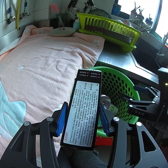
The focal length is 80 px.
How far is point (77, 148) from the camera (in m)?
0.071
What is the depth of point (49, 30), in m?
0.459
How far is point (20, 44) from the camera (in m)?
0.350
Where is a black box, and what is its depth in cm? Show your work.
Location: (82, 110)
Edges: (68, 106), (99, 112)
Size in the image = sqrt((99 - 68)**2 + (112 - 106)**2) = 32 px
True size ~ 4.1 cm
Depth = focal length * true size / size in the image = 80 * 4.1 / 32 = 10.2 cm
